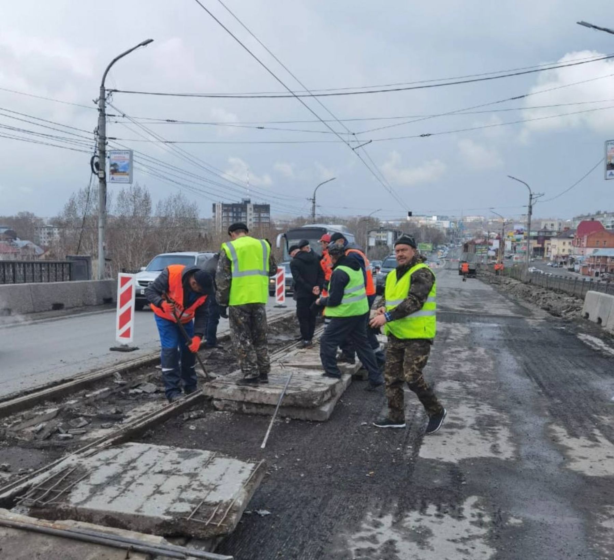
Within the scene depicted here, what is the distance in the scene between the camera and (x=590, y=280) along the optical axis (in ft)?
89.4

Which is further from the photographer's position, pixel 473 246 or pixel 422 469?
pixel 473 246

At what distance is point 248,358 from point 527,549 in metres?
3.56

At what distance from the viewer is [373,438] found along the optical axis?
17.8ft

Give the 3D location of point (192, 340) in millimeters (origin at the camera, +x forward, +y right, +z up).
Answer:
(6504, -1269, -670)

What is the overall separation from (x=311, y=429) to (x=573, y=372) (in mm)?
5452

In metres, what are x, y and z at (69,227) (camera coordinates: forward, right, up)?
(65.94, -26.72, 5.87)

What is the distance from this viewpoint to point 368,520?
3691 millimetres

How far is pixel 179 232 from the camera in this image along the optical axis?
62.2 meters

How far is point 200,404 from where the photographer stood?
6375mm

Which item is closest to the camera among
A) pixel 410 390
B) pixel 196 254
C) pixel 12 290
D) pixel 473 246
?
pixel 410 390

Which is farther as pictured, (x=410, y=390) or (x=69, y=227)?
(x=69, y=227)

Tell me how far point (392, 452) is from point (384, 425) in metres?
0.70

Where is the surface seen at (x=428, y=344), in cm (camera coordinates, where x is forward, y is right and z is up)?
(548, 114, -61)

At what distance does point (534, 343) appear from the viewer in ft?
40.7

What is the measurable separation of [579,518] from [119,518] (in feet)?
9.43

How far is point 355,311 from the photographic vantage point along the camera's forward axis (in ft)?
22.2

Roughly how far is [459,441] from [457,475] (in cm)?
92

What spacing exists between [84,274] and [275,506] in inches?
745

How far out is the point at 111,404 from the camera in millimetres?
6621

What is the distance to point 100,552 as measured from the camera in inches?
110

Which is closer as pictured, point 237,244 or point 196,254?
point 237,244

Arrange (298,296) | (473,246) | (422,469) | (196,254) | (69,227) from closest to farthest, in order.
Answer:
1. (422,469)
2. (298,296)
3. (196,254)
4. (69,227)
5. (473,246)
